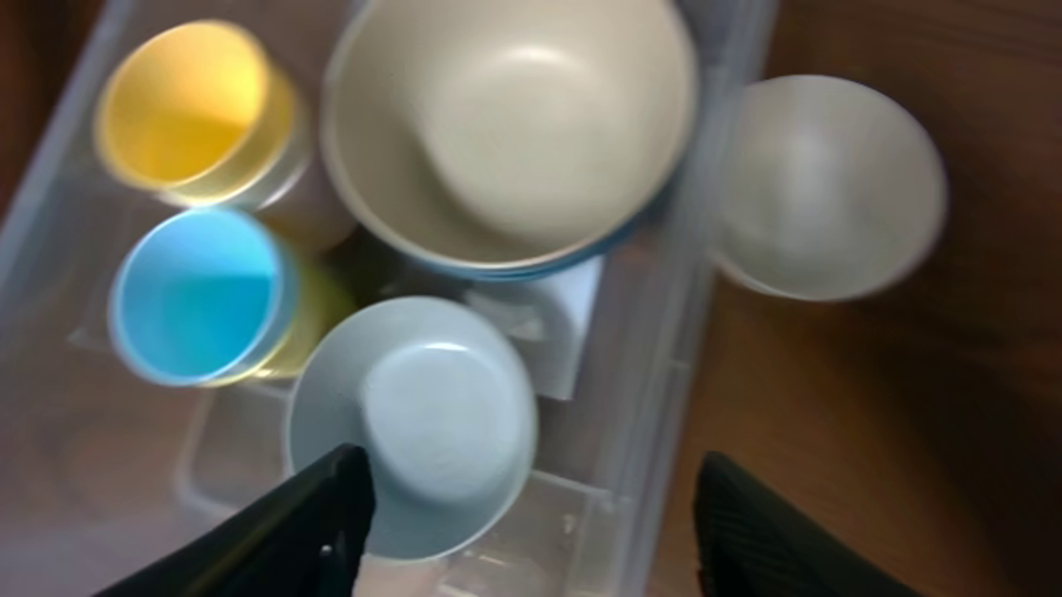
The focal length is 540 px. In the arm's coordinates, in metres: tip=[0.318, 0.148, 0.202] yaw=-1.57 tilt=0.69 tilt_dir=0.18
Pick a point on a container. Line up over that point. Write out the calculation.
Container: pixel (138, 458)
Spot straight below the gripper: (581, 451)
Gap right in the image: about -0.277 m
Gap up in the image: about -0.009 m
Image right, in the arm's axes = (cos(yaw), sin(yaw)) = (cos(-1.57), sin(-1.57)) = (0.001, -1.000)
Image up, in the arm's axes = (-sin(yaw), cos(yaw)) = (1.000, 0.001)
Move = gap right * image right + gap up * image up = -0.277 * (0.001, -1.000) + (-0.009) * (1.000, 0.001) = (-0.009, 0.277) m
Goal = tip + move = (0.318, 0.148) + (-0.009, 0.277) = (0.309, 0.425) m
Length of the move = sqrt((-0.009)^2 + 0.277^2) = 0.277 m
Lined up before moving (within 0.02 m)? 0.277 >= 0.02, so no
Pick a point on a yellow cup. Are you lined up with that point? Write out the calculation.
Yellow cup: pixel (196, 106)
Spot straight below the gripper: (581, 451)
Gap right in the image: about -0.165 m
Gap up in the image: about 0.152 m
Image right, in the arm's axes = (cos(yaw), sin(yaw)) = (cos(-1.57), sin(-1.57)) = (0.001, -1.000)
Image up, in the arm's axes = (-sin(yaw), cos(yaw)) = (1.000, 0.001)
Move = gap right * image right + gap up * image up = -0.165 * (0.001, -1.000) + 0.152 * (1.000, 0.001) = (0.152, 0.165) m
Goal = tip + move = (0.318, 0.148) + (0.152, 0.165) = (0.470, 0.313) m
Length of the move = sqrt(0.152^2 + 0.165^2) = 0.224 m
Lined up (within 0.02 m)? 0.224 >= 0.02, so no
